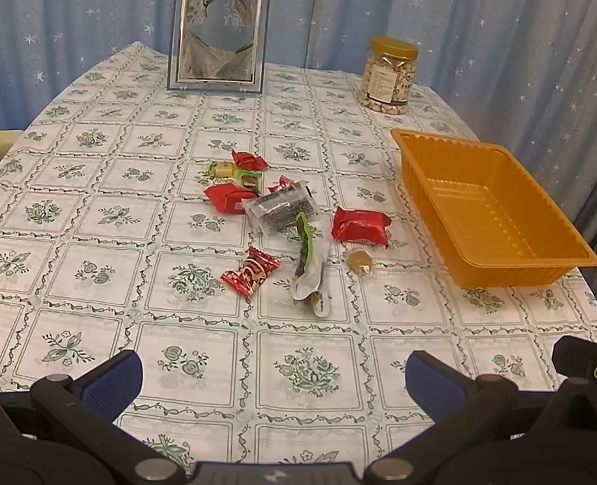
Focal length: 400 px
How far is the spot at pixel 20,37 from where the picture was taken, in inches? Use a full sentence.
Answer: The spot at pixel 20,37 appears at a camera distance of 30.4 in.
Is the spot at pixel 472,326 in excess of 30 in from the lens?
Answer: No.
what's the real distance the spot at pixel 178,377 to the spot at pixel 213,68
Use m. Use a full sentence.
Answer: Taking depth into account, the spot at pixel 178,377 and the spot at pixel 213,68 are 0.569 m apart.
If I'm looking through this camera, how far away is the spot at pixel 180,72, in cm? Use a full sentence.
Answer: Relative to the camera, the spot at pixel 180,72 sits at a depth of 66.0 cm.
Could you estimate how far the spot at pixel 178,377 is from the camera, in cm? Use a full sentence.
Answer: Looking through the camera, the spot at pixel 178,377 is about 29.1 cm away.
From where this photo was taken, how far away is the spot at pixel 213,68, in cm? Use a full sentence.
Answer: The camera is separated from the spot at pixel 213,68 by 67.0 cm.
